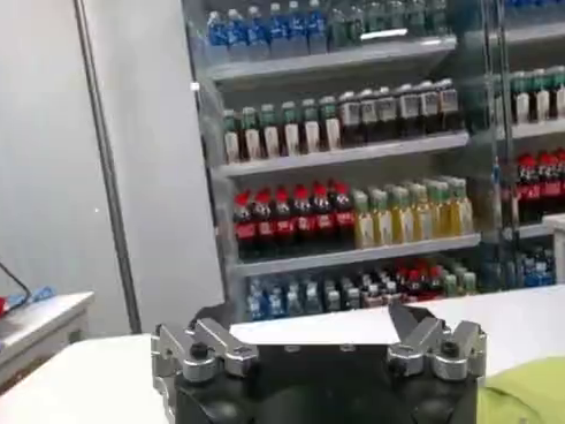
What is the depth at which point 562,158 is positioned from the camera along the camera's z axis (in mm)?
1390

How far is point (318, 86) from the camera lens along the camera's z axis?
1590mm

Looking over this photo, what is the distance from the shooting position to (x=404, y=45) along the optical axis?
1346mm

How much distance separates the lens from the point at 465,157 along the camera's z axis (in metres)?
1.389

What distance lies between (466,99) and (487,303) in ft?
3.153

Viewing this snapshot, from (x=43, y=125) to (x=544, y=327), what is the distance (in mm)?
2240

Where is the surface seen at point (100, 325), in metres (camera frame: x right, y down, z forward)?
(-0.975, 0.609, 2.041)

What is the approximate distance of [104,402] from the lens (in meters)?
0.478

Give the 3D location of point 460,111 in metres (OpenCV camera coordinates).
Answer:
(0.648, -0.365, 1.366)

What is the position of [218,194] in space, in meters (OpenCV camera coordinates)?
(-0.221, -0.061, 1.319)

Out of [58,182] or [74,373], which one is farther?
[58,182]

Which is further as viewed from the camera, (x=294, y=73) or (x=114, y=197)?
(x=114, y=197)

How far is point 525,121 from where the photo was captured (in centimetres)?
137.0

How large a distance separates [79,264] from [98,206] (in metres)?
0.324

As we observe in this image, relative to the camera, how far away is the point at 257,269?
1370 millimetres

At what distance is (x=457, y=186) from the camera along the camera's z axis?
1.361 meters

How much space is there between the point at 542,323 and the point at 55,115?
2.197m

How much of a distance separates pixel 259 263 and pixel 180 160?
34.22 inches

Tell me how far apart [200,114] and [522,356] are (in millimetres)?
1088

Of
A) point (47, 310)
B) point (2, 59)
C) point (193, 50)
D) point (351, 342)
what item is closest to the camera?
point (351, 342)

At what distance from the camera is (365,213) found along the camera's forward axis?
137.2cm

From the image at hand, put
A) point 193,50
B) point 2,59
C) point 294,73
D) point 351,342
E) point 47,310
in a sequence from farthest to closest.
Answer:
point 2,59 > point 294,73 > point 193,50 > point 47,310 > point 351,342

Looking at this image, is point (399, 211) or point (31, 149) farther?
point (31, 149)
